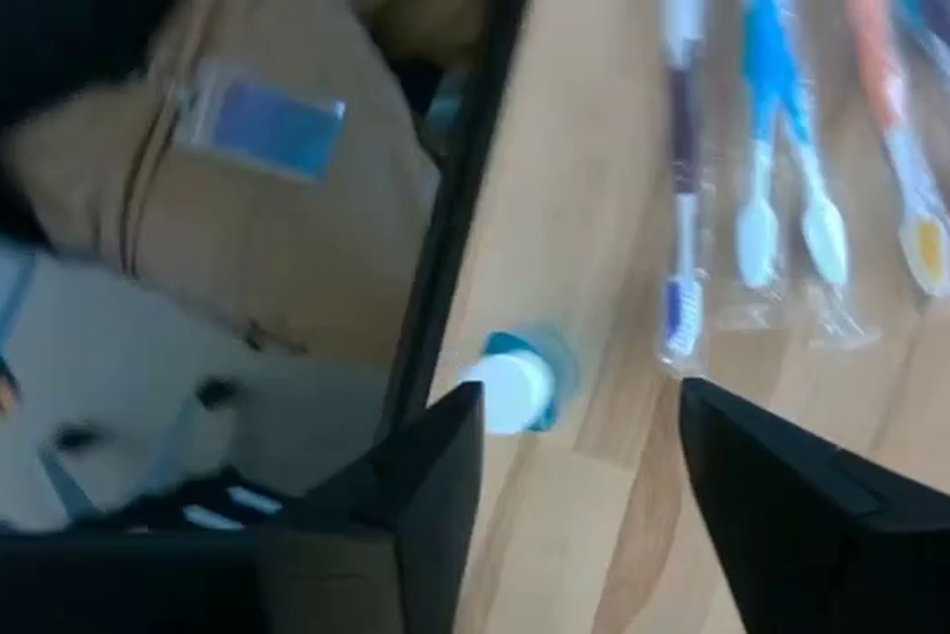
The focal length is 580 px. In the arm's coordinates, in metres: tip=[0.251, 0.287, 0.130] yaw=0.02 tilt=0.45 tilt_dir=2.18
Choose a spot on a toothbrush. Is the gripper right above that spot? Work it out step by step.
Toothbrush: at (685, 289)
Spot straight below the gripper: (648, 362)
Gap right in the picture ≈ 0.016 m
Gap up in the picture ≈ 0.030 m
Picture right, in the arm's axes = (cos(yaw), sin(yaw)) = (cos(0.02), sin(0.02)) = (1.000, 0.020)
Picture up, in the arm's axes = (-sin(yaw), cos(yaw)) = (-0.020, 1.000)
Move = gap right × picture right + gap up × picture up = 0.016 × (1.000, 0.020) + 0.030 × (-0.020, 1.000) = (0.015, 0.030) m
Goal = tip + move = (0.251, 0.287) + (0.015, 0.030) = (0.266, 0.317) m
Length of the move = √(0.015² + 0.030²) = 0.034 m
Lined up (within 0.02 m)? 0.034 ≥ 0.02, so no
